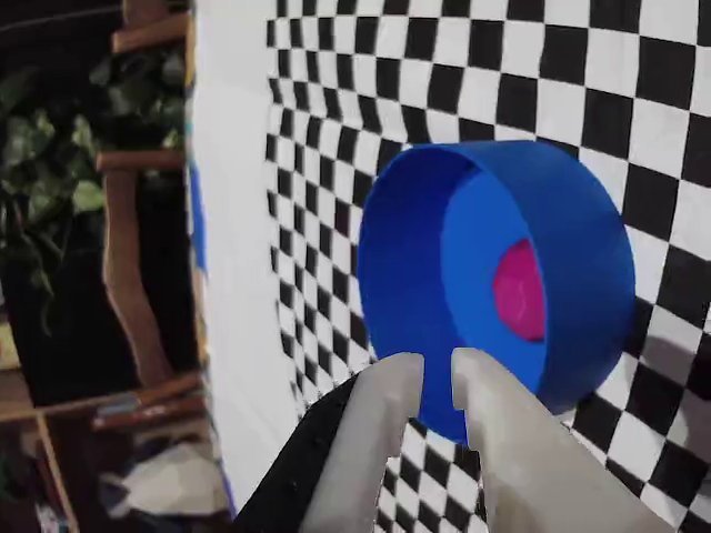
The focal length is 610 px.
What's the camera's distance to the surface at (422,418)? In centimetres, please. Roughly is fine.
roughly 22 centimetres
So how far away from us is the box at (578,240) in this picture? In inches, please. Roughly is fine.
roughly 6 inches
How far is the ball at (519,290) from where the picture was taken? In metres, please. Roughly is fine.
roughly 0.20 metres
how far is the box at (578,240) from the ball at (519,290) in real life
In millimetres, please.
roughly 44 millimetres
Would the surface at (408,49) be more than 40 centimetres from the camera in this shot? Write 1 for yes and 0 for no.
0
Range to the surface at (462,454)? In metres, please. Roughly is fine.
roughly 0.27 metres
